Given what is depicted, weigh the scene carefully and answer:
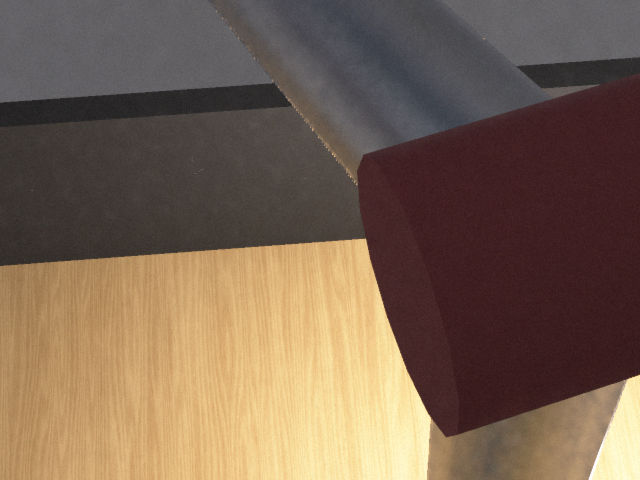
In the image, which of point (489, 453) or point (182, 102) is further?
point (182, 102)

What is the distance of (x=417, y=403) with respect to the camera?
1.030 meters

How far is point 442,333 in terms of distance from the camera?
0.297 metres

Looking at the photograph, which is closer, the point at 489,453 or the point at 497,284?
the point at 497,284

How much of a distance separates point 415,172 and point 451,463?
0.143m

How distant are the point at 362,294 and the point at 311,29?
684 mm

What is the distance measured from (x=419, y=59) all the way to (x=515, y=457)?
12.6cm

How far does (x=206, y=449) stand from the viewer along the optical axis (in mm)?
1015

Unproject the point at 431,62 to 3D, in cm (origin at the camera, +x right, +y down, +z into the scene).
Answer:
(3.2, -5.1, 36.0)

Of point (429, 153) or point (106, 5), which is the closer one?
point (429, 153)

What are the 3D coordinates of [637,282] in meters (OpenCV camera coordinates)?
(0.076, 0.010, 0.299)

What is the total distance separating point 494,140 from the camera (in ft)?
1.028

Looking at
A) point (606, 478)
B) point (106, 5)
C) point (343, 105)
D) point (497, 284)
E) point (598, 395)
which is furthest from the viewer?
point (106, 5)

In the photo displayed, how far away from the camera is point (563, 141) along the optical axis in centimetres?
30.9

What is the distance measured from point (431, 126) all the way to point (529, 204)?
0.053 metres

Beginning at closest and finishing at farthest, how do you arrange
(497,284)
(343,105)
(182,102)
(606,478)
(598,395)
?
(497,284) < (598,395) < (343,105) < (182,102) < (606,478)

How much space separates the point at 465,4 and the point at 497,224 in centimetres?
201.7

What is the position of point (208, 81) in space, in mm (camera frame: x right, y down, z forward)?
(-197, -279, 2192)

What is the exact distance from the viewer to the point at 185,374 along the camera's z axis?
104.1 cm

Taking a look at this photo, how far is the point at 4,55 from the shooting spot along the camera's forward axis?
7.267ft

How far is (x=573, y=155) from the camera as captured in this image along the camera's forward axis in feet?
1.000

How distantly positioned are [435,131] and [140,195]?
2.169ft

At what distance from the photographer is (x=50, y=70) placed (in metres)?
2.202
